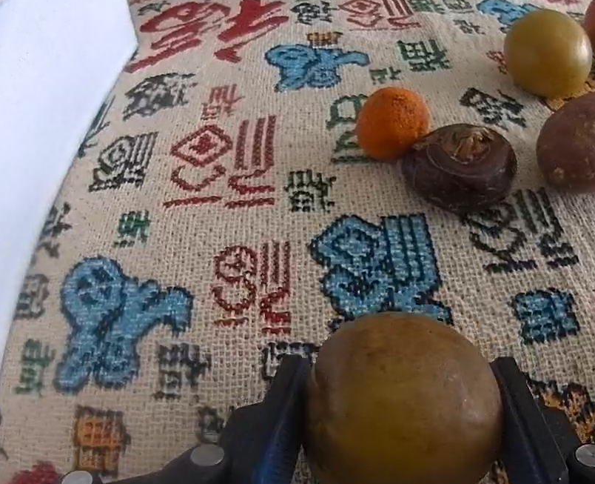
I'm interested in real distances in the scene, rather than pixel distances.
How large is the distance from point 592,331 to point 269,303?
110 millimetres

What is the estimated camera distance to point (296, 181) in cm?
19.1

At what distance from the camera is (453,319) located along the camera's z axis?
0.140 m

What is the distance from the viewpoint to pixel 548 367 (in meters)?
0.123

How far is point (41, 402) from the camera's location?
0.140m

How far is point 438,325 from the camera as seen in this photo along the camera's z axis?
100 millimetres

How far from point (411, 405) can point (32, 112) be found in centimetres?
20.3

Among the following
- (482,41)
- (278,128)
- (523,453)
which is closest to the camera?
(523,453)

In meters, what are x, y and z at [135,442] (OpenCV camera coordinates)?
(-0.054, 0.061, 0.128)

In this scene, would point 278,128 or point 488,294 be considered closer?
point 488,294

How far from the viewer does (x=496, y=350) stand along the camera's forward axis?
0.130 metres

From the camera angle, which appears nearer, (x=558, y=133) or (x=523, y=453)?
(x=523, y=453)

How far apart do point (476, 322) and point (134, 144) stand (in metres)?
0.184

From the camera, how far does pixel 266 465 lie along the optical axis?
0.255 feet

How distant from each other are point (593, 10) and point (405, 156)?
6.86 inches

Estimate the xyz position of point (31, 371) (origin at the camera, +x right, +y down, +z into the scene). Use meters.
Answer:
(-0.104, 0.047, 0.149)

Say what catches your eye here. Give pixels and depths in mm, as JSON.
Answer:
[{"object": "brown pear", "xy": [402, 412], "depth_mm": 84}]

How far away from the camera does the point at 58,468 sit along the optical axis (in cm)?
12.4
